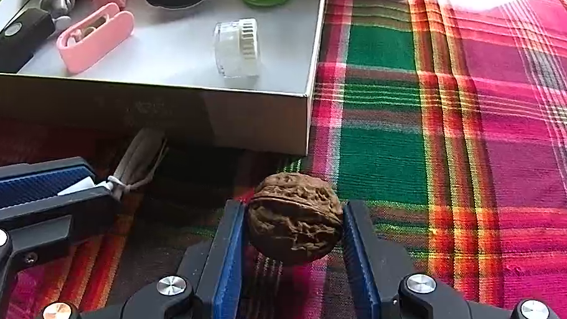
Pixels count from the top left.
The brown walnut width? Round it. Don't use digits.
Three centimetres.
Say which is nearer to the lens: the brown walnut or the box.
The brown walnut.
